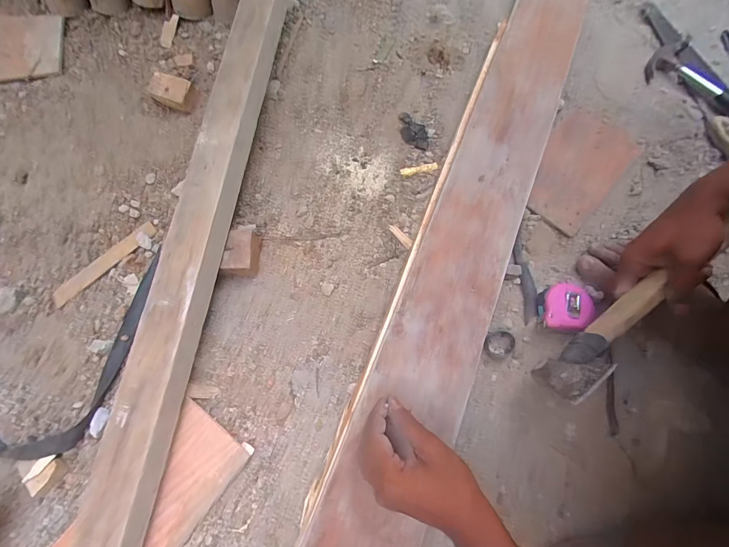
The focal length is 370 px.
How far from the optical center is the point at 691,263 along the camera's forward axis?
0.39 m

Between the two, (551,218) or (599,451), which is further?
(551,218)

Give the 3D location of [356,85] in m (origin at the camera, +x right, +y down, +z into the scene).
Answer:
(-0.013, -0.319, 0.622)

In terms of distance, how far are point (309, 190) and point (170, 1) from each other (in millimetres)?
445

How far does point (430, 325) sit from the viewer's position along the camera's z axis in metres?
0.46

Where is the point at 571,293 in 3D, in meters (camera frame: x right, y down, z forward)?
(0.279, 0.027, 0.493)

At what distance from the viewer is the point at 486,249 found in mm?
497

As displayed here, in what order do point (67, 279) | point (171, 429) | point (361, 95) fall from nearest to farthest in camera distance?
point (171, 429) → point (67, 279) → point (361, 95)

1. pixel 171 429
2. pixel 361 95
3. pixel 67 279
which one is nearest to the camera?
pixel 171 429

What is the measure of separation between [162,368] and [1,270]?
32.5cm

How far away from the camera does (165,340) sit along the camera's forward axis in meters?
0.43

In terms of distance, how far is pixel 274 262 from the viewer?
53.5 cm

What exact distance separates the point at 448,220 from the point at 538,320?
0.597 feet

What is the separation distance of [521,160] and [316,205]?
0.31 m

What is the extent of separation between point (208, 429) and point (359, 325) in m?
0.23

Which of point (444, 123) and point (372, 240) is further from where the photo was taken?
point (444, 123)

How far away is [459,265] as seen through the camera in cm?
48.5

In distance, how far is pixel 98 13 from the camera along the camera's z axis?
650mm

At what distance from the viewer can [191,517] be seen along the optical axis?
42.2 cm

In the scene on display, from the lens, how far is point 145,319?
1.438 feet

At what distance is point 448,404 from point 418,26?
63.1 centimetres

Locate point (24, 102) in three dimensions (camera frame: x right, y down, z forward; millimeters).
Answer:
(-551, -277, 595)

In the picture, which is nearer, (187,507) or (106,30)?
(187,507)
